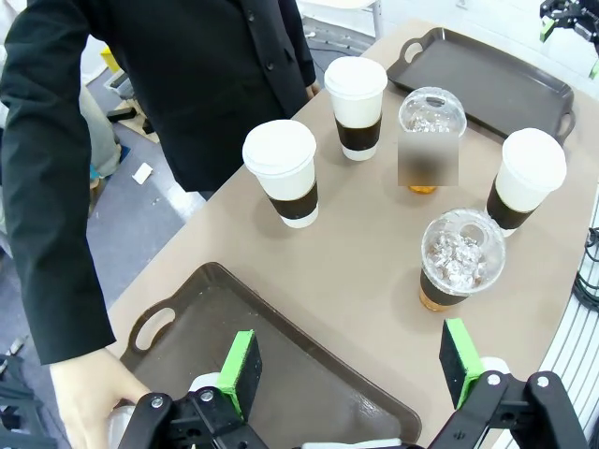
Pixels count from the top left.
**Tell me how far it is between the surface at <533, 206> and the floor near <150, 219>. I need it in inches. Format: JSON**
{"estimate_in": 71.5}

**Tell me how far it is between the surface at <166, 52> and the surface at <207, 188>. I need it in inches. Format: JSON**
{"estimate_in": 13.0}

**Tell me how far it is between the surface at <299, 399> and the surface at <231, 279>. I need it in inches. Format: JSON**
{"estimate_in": 7.8}

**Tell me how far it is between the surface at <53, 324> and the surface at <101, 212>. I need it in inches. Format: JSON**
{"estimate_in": 76.5}

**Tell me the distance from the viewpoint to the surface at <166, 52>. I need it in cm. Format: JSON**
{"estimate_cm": 45.0}

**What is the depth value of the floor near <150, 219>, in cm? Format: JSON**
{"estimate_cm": 177.7}

